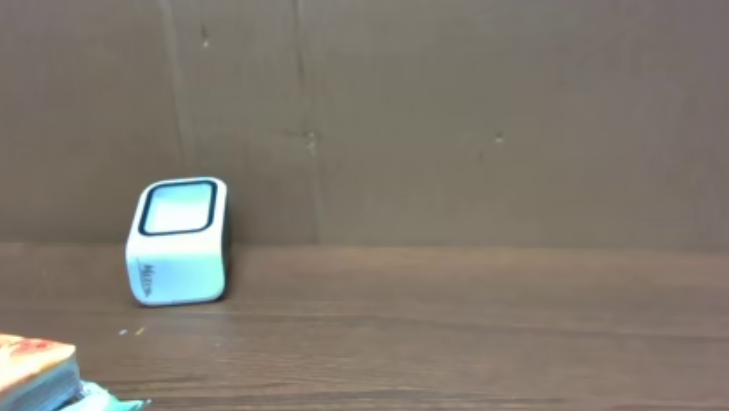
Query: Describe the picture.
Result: A white box-shaped device with a dark-rimmed window stands on a brown wood-grain surface near a brown wall, with part of a colorful item at the lower left corner.
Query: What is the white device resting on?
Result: A brown wood-grain surface
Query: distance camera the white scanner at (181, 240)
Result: 53.4 cm.
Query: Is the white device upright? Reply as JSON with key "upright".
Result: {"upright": true}
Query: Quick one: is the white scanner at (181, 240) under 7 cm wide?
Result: No.
